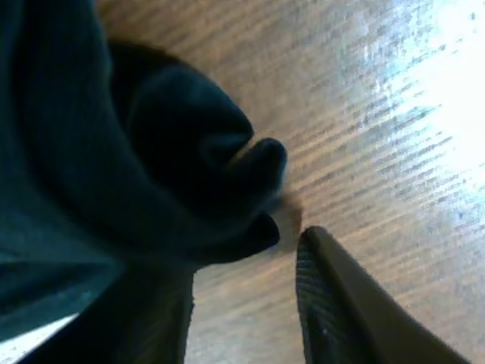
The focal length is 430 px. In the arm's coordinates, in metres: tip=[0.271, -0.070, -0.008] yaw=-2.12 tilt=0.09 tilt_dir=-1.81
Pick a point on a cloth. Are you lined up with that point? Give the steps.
Cloth: at (32, 144)
Going straight down, the gripper lands at: (240, 284)
Offset right in the picture ≈ -0.038 m
Offset up in the picture ≈ 0.040 m
Picture right, in the arm's axes = (cos(yaw), sin(yaw)) = (cos(-2.12), sin(-2.12)) = (-0.522, -0.853)
Picture up, in the arm's axes = (-sin(yaw), cos(yaw)) = (0.853, -0.522)
Move = offset right × picture right + offset up × picture up = -0.038 × (-0.522, -0.853) + 0.040 × (0.853, -0.522) = (0.054, 0.012) m
Goal = tip + move = (0.271, -0.070) + (0.054, 0.012) = (0.325, -0.058) m
Length of the move = √(0.054² + 0.012²) = 0.055 m
Lined up (within 0.02 m)? 0.055 ≥ 0.02, so no
